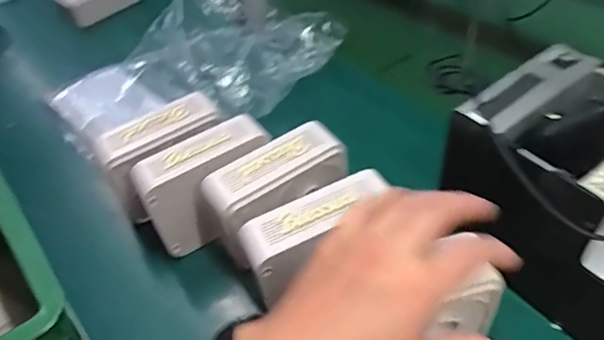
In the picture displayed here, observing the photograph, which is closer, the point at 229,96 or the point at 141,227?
the point at 141,227

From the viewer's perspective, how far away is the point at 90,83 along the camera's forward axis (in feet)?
2.300

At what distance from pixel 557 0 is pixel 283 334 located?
629 millimetres

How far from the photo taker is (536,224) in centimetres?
40.4

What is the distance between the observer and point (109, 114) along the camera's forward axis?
65.0 cm

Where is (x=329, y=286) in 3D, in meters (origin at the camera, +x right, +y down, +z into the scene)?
(0.015, 0.061, 0.265)

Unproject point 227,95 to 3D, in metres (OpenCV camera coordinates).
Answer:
(-0.086, -0.086, 0.581)

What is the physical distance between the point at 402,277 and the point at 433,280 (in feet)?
0.055

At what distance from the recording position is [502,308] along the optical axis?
1.353 ft

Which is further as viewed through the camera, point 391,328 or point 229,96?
point 229,96

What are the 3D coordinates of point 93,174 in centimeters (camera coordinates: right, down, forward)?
(-25.1, 0.6, 60.8)

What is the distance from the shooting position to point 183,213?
17.82 inches

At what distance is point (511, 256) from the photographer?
29.5cm

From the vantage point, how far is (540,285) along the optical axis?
1.350 ft

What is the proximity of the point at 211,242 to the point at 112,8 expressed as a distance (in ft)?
1.800

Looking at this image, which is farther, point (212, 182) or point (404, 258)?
point (212, 182)

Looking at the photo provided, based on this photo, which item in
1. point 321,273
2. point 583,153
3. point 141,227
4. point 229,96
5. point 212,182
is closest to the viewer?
point 321,273

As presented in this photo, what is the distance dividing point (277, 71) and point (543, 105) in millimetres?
392

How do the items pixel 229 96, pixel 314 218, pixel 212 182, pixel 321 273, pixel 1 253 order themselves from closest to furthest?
pixel 321 273 → pixel 314 218 → pixel 212 182 → pixel 229 96 → pixel 1 253

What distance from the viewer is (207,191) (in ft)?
1.368

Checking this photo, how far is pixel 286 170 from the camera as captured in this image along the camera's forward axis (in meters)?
0.426

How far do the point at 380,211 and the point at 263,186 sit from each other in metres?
0.137

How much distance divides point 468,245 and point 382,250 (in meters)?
0.047
